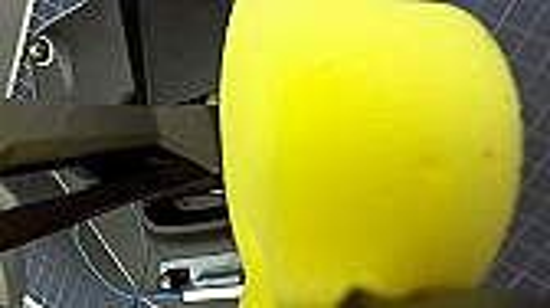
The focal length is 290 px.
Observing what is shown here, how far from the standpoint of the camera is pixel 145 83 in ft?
1.592

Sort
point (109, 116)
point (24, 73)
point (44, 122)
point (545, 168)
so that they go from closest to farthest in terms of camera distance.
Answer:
point (44, 122) → point (109, 116) → point (545, 168) → point (24, 73)

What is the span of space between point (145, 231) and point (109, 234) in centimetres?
7.7

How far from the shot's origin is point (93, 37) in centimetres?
48.8

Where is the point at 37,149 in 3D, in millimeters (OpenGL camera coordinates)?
(-124, 4, -154)

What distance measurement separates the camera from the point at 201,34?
1.518 feet

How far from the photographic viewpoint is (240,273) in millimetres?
408

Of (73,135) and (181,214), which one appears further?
(181,214)

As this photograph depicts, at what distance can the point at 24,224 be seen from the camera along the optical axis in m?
0.148

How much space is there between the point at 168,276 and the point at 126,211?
0.129 m

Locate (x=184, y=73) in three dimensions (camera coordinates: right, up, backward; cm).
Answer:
(-13.5, 13.6, -46.8)

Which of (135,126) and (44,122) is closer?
(44,122)

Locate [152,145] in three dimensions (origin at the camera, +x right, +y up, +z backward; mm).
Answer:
(-99, 9, -246)

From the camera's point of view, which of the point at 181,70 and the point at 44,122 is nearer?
the point at 44,122

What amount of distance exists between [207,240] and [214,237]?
1.3 cm

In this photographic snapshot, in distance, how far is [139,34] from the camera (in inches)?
19.54

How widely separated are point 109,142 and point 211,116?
11.8 cm

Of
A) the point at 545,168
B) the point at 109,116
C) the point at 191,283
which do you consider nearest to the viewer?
the point at 109,116

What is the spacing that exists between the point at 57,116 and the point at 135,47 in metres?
0.366

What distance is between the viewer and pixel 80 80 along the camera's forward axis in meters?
0.500

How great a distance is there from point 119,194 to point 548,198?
0.795 meters

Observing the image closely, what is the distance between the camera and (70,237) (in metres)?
0.900

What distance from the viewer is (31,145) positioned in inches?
5.92
